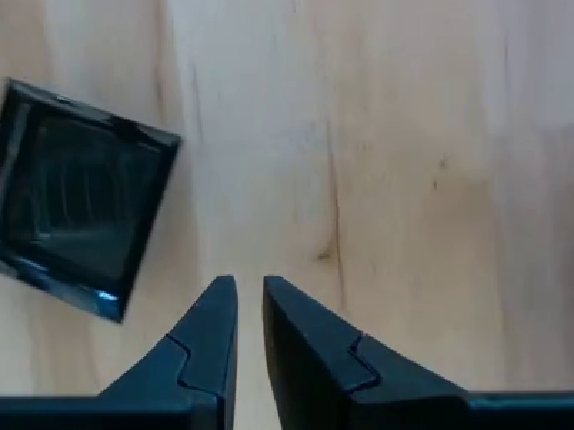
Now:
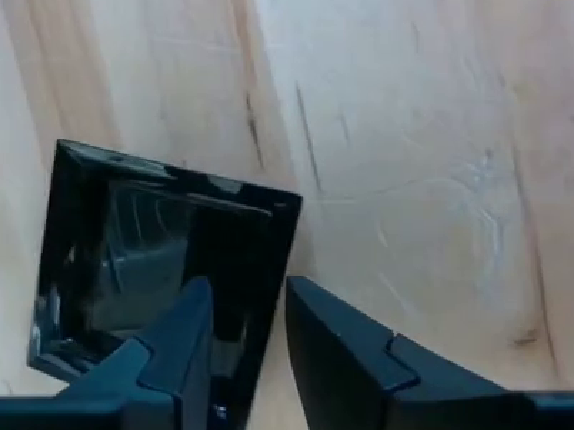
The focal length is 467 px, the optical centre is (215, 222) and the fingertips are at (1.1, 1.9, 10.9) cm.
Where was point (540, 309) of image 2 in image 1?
[335, 233]
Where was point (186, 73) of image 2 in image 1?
[112, 41]
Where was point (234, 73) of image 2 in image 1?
[148, 50]
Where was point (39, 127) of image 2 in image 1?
out of view
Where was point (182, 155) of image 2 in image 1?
[102, 99]
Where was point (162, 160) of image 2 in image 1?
[91, 103]
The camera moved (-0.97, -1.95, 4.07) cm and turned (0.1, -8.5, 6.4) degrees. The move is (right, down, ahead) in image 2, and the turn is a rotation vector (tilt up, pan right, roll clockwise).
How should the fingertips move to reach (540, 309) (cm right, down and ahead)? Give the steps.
Same point in image 1: (335, 233)
Lens distortion: small
With the camera's turn undone = (335, 233) rotated by (-0.1, 8.5, -6.4) degrees = (413, 216)
Shift in x = 413 − 540 = -127 px
Pixels from centre = 413 − 215 = 198 px
Depth = (focal length × move right − pixels from centre × move ahead) / shift = (467 × (-0.97) − 198 × 4.07) / (-127) = (-452.99 − 805.86) / (-127) = -1258.85 / (-127) = 9.9 cm
Right of the camera = (x − centre x) × depth / focal length = (540 − 215) × 9.9 / 467 = 6.9 cm
Down from the camera = (y − centre y) × depth / focal length = (309 − 222) × 9.9 / 467 = 1.8 cm
Offset = (right, down, depth) − fingertips = (6.9, 1.8, 9.9) − (1.1, 1.9, 10.9) = (5.8, -0.1, -1.0) cm
Between the fingers? no
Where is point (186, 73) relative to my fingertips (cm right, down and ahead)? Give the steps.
Same point in image 1: (112, 41)
Lens distortion: small, but the point shifts too little to triangulate reliably
Depth ≈ 11.7 cm
Right of the camera = (x − centre x) × depth / focal length = (186 − 215) × 11.7 / 467 = -0.7 cm
Down from the camera = (y − centre y) × depth / focal length = (73 − 222) × 11.7 / 467 = -3.7 cm
Offset = (right, down, depth) − fingertips = (-0.7, -3.7, 11.7) − (1.1, 1.9, 10.9) = (-1.8, -5.6, 0.8) cm
Between the fingers? no
